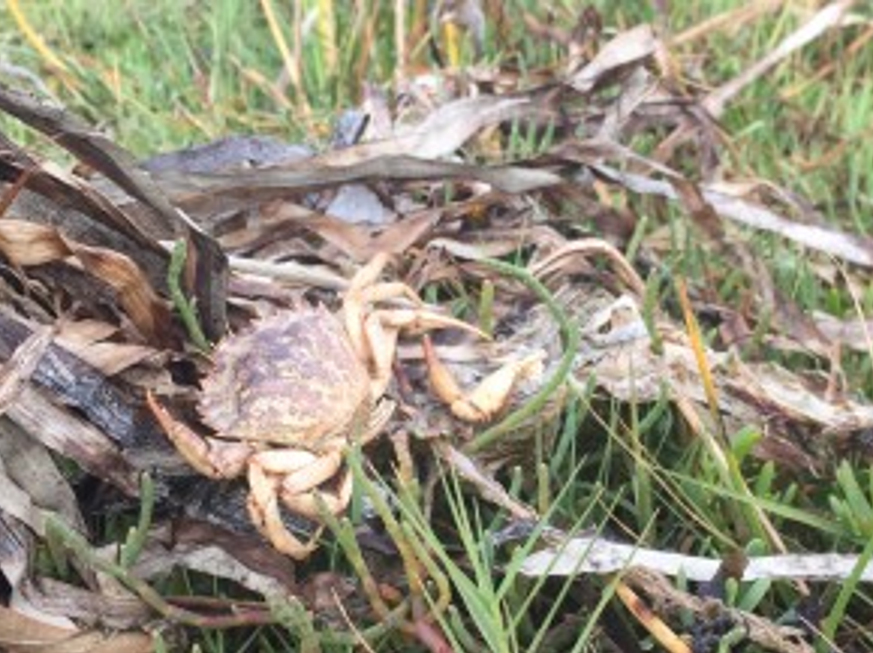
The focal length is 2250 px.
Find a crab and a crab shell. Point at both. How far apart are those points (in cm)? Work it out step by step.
Crab: at (311, 401), depth: about 71.9 cm
Crab shell: at (287, 383), depth: about 71.8 cm
Offset across the image: about 1.0 cm
Depth offset = 71.9 - 71.8 = 0.1 cm
Total distance = sqrt(offset across the image^2 + depth offset^2) = sqrt(1.0^2 + 0.1^2) = 1.0 cm
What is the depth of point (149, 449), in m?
0.683
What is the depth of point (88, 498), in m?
0.695
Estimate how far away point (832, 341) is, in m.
0.801
